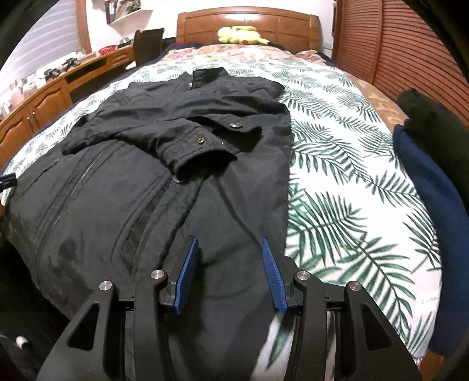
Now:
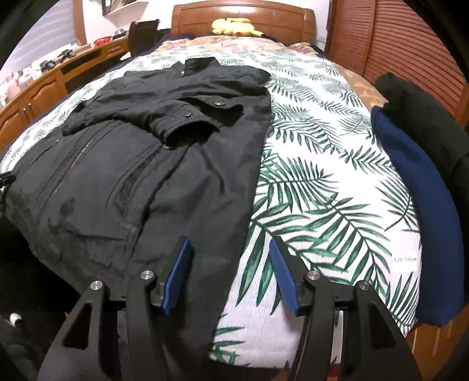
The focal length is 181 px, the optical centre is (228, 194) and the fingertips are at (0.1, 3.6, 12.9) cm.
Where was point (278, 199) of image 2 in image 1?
[311, 251]
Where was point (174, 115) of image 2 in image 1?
[185, 139]
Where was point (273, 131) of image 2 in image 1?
[295, 156]
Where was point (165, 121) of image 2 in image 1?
[174, 147]
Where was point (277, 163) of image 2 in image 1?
[306, 202]
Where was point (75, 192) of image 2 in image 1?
[76, 231]
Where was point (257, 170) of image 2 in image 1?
[285, 214]
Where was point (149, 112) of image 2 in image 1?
[156, 135]
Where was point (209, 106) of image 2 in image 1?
[223, 128]
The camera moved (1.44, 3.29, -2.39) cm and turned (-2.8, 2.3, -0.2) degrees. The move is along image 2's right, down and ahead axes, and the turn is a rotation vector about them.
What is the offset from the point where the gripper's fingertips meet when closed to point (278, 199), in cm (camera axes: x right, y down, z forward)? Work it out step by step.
Match in image 1: (311, 251)
Lens distortion: too large to triangulate
Depth by eye ≈ 15.5 cm
Right of the camera = (x − centre x) × depth / focal length = (278 − 228) × 15.5 / 181 = 4.3 cm
Down from the camera = (y − centre y) × depth / focal length = (199 − 194) × 15.5 / 181 = 0.4 cm
From the fingertips = (right, down, depth) − fingertips = (4.3, 0.4, 15.5) − (0.1, 3.6, 12.9) = (4.2, -3.2, 2.6) cm
Would the fingertips close on that exact spot? no
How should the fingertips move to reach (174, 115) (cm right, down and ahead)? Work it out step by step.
Match in image 1: (185, 139)
Lens distortion: too large to triangulate
Depth by eye ≈ 21.6 cm
Right of the camera ≈ -7.1 cm
Down from the camera ≈ -10.5 cm
From the fingertips = (right, down, depth) − fingertips = (-7.1, -10.5, 21.6) − (0.1, 3.6, 12.9) = (-7.2, -14.1, 8.7) cm
Would the fingertips close on that exact spot? no
